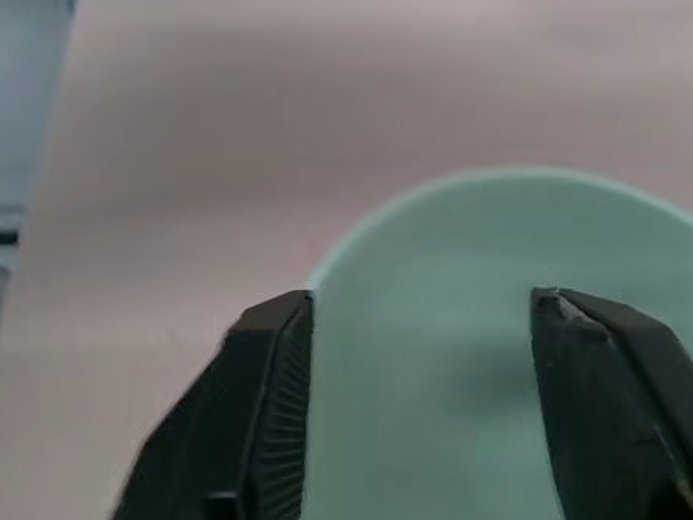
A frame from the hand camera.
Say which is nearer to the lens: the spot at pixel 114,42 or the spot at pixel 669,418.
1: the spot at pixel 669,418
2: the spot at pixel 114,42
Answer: 1: the spot at pixel 669,418
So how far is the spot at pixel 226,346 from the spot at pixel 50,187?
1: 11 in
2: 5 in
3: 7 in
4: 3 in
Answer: 3: 7 in
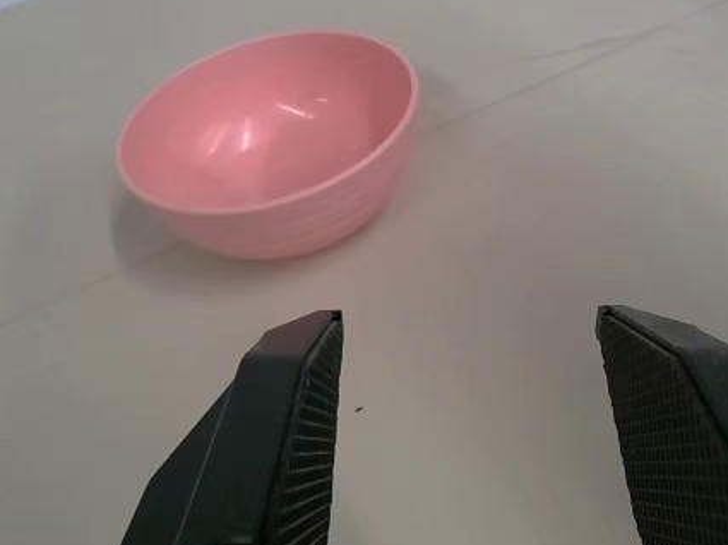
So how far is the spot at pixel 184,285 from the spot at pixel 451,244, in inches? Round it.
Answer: 5 in
